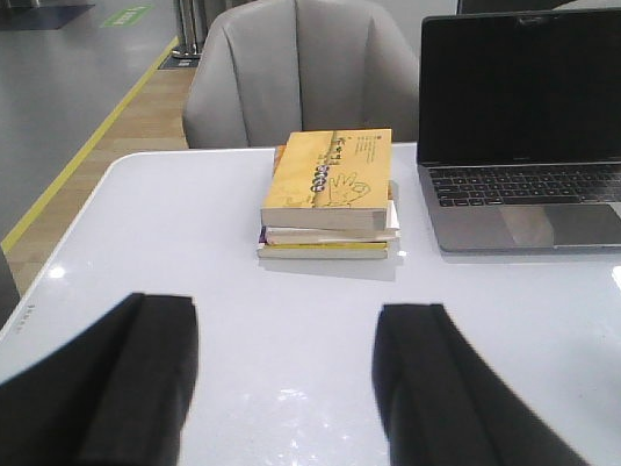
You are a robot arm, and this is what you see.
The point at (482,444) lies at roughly 8 cm from the camera.
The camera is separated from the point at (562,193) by 75 cm.
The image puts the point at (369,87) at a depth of 113 cm.
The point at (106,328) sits 10 cm from the camera.
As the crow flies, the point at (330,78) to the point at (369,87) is 8 cm.
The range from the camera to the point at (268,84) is 115 cm.
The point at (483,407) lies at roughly 8 cm from the camera.
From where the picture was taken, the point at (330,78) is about 115 cm away.
